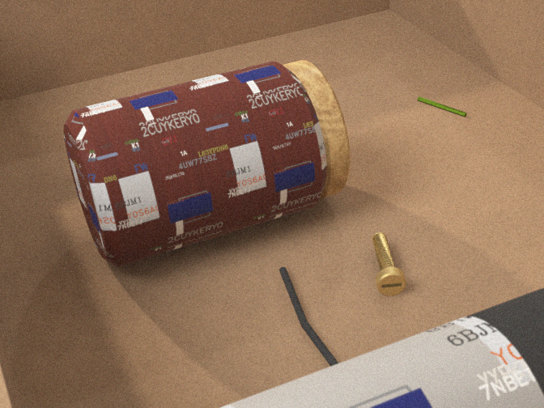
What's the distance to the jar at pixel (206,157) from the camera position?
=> about 47.2 cm
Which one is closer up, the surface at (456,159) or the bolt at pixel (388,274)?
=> the bolt at pixel (388,274)
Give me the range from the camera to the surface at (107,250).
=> about 47.9 cm
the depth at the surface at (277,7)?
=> about 74.9 cm
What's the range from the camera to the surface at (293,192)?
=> about 49.8 cm
